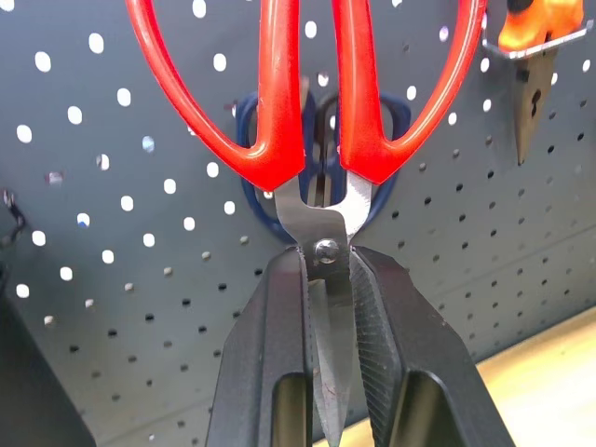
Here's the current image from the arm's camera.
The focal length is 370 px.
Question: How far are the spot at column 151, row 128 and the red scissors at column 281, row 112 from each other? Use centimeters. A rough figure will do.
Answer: The straight-line distance between the spot at column 151, row 128 and the red scissors at column 281, row 112 is 11cm.

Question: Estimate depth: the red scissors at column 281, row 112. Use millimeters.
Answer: The depth of the red scissors at column 281, row 112 is 86mm.

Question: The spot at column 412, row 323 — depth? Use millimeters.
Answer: The spot at column 412, row 323 appears at a camera distance of 68mm.

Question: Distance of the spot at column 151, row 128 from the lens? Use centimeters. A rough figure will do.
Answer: The distance from the camera to the spot at column 151, row 128 is 17cm.

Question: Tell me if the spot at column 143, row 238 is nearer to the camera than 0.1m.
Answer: no

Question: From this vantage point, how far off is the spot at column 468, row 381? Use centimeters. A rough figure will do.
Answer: The estimated depth of the spot at column 468, row 381 from the camera is 6cm.

